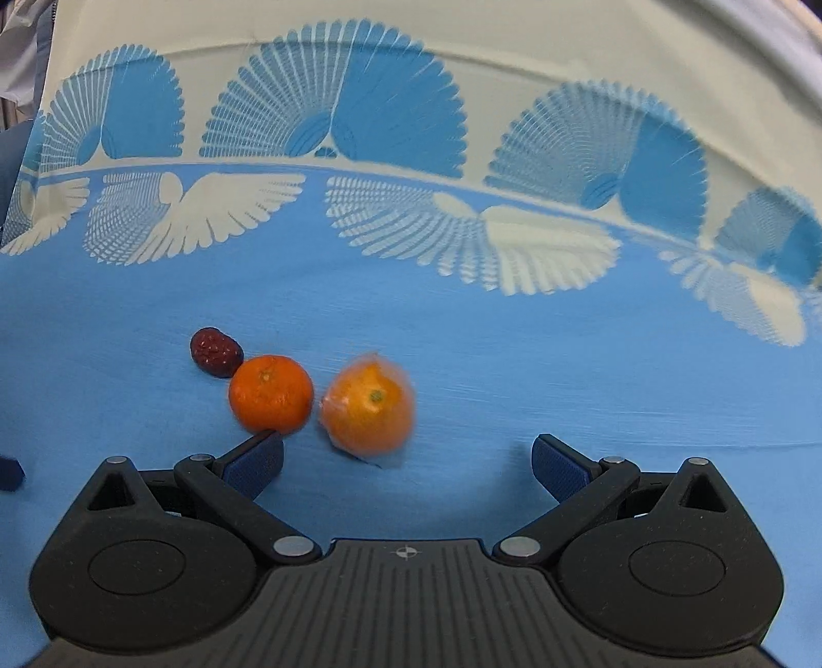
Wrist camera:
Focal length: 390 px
How wide is the wrapped orange at <369, 405>, so I know how far to open the claw?
=> approx. 1.4 in
Estimate the camera's range to the date.
=> approx. 6.8 in
How far apart are the plain orange at <271, 393> and the wrapped orange at <369, 405> in real space, point to point?
=> approx. 1.7 in
